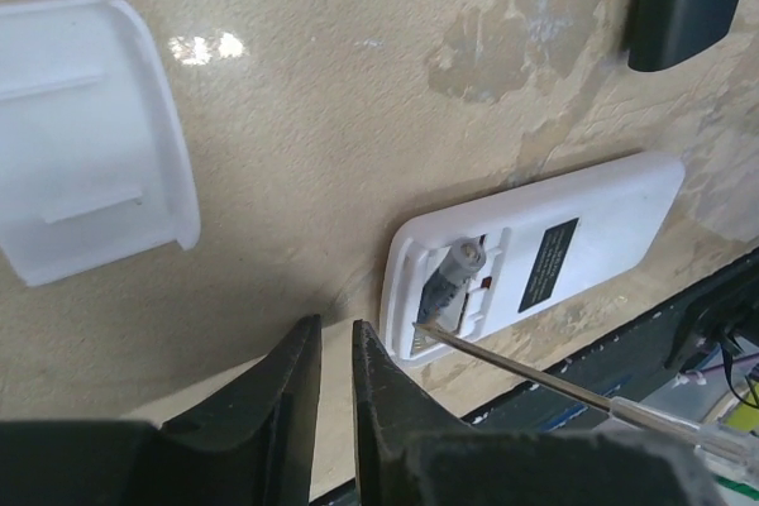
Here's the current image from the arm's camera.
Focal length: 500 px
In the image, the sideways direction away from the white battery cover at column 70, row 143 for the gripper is right.
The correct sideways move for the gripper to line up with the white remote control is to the right.
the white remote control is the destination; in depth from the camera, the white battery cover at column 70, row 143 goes farther
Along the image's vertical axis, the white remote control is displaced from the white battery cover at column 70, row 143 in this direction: down.
